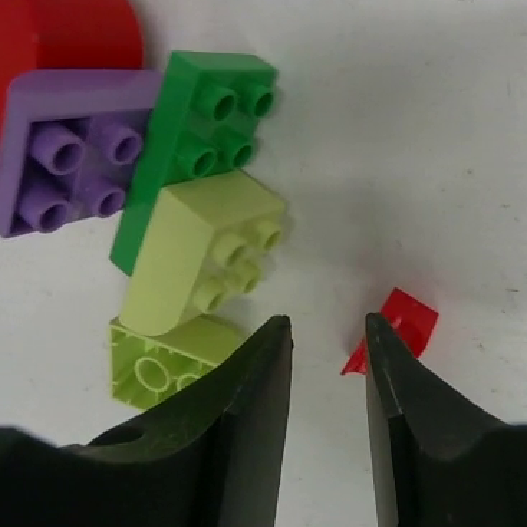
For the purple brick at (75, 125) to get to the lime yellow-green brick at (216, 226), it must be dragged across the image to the right.
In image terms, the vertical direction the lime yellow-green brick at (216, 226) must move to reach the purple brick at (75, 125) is up.
